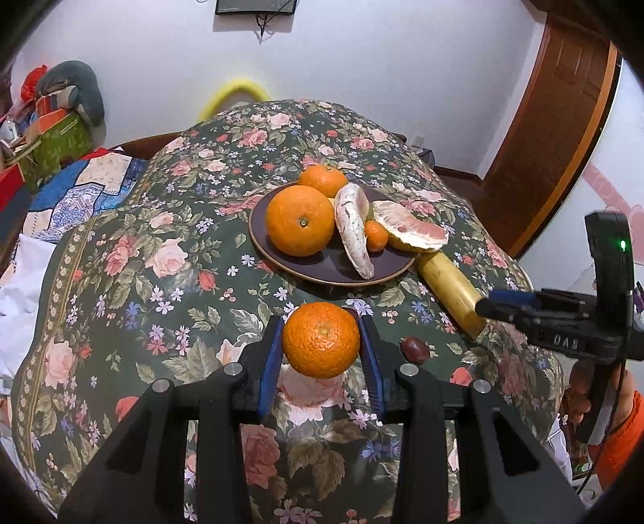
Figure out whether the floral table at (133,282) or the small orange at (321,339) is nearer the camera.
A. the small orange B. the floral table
A. the small orange
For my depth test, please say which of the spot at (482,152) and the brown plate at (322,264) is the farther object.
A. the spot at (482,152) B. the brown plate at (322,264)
A. the spot at (482,152)
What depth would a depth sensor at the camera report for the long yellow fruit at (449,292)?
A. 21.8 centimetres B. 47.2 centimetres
A. 21.8 centimetres
